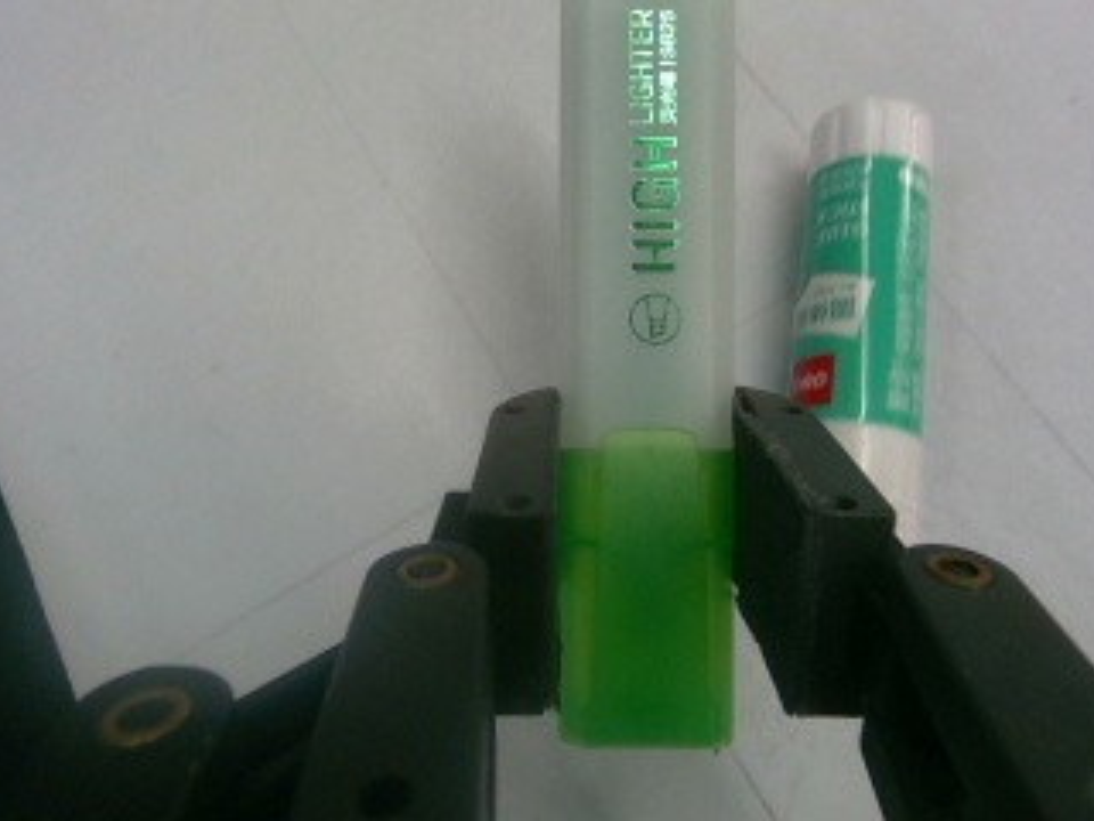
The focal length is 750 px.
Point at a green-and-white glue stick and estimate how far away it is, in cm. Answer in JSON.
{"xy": [859, 309], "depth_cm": 13.9}
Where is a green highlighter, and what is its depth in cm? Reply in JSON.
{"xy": [644, 49], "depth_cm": 8.6}
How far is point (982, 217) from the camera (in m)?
0.17
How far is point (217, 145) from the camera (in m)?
0.19
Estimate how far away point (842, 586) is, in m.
0.07
